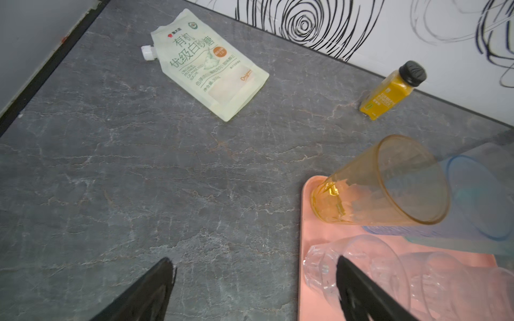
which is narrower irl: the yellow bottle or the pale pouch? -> the yellow bottle
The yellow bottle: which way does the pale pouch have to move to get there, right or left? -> right
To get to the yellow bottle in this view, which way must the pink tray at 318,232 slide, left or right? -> right
